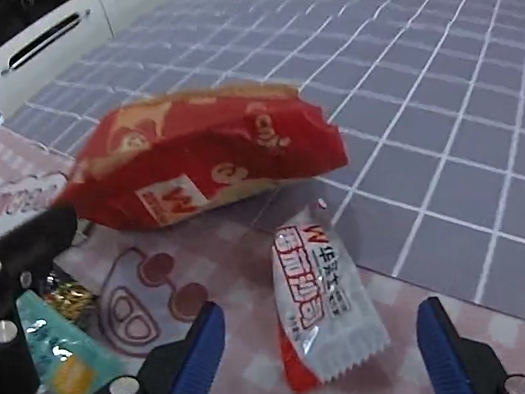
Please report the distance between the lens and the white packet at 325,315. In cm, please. About 12.7 centimetres.
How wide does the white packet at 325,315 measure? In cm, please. About 3.1 centimetres.
